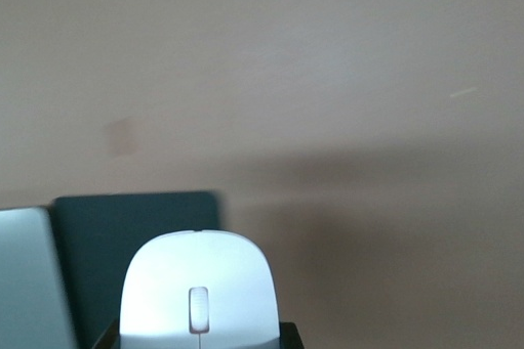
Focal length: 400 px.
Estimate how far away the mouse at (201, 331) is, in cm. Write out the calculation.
Actual size ≈ 6.1 cm
Edges: (120, 331), (278, 331)
Size in pixels = 278 - 120 = 158 px
Depth = focal length * actual size / size in pixels = 400 * 6.1 / 158 = 15.4 cm
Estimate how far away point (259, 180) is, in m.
0.32
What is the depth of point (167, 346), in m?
0.15
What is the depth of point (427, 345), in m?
0.32
